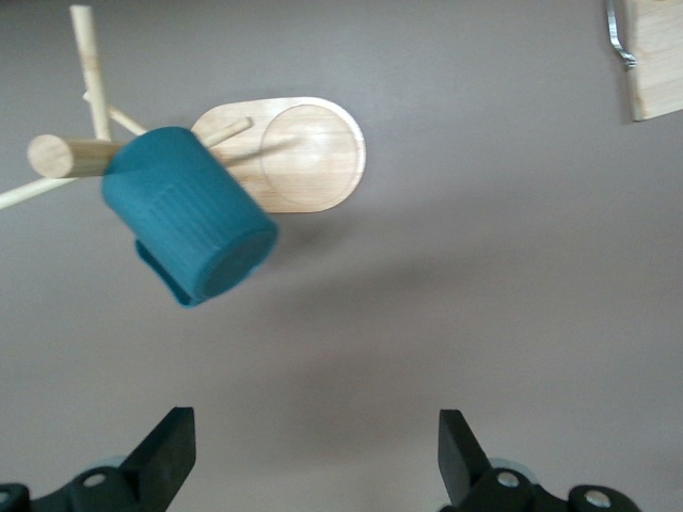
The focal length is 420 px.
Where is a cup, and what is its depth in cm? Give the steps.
Location: (189, 213)
Edge pixels: (126, 146), (241, 280)
Apparent size = √((241 − 126)² + (280 − 146)²) = 177 px
Physical size ≈ 11.6 cm
Distance = focal length × physical size ÷ apparent size = 420 × 11.6 ÷ 177 = 27.5 cm
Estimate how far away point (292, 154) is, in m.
0.502
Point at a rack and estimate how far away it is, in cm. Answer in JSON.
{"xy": [304, 155], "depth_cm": 50.2}
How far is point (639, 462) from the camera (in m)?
0.604
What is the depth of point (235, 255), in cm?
26.7
